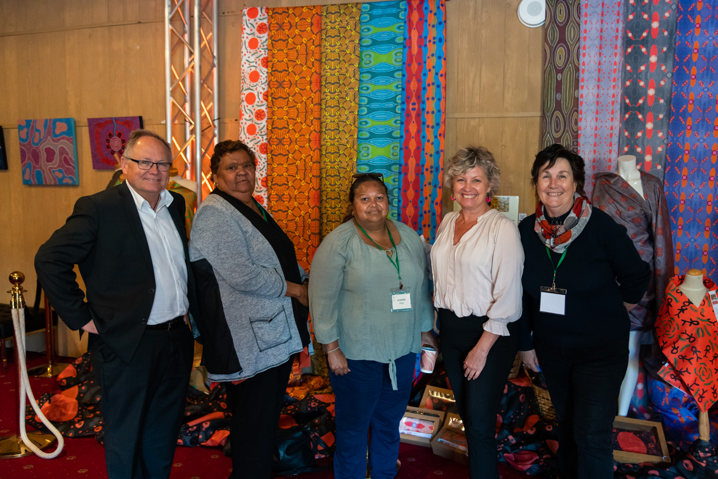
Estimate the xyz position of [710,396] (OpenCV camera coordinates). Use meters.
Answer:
(2.11, 0.95, 2.84)

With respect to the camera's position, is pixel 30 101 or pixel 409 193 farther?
pixel 30 101

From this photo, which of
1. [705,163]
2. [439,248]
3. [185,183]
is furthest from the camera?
[185,183]

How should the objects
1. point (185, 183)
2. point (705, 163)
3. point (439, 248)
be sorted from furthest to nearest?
point (185, 183) → point (705, 163) → point (439, 248)

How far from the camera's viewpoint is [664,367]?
2.99 meters

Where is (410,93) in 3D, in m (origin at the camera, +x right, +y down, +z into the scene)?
(0.42, -1.21, 3.89)

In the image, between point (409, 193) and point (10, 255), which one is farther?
point (10, 255)

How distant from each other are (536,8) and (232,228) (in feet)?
9.97

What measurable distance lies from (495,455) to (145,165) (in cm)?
206

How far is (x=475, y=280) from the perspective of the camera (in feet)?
6.86

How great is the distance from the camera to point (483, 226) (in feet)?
7.02

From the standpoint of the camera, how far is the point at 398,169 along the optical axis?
3.94 meters

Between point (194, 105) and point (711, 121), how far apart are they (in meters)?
4.27

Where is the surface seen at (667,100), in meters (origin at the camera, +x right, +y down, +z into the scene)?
(2.22, -1.00, 3.40)

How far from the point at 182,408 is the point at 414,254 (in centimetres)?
138

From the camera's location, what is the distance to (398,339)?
226 centimetres

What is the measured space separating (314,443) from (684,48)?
368 centimetres

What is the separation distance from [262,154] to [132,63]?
70.2 inches

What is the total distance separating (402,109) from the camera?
12.8 ft

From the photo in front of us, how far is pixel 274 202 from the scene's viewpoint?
4.18m

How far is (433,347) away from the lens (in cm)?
256

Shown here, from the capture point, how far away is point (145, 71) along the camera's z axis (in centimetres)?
466
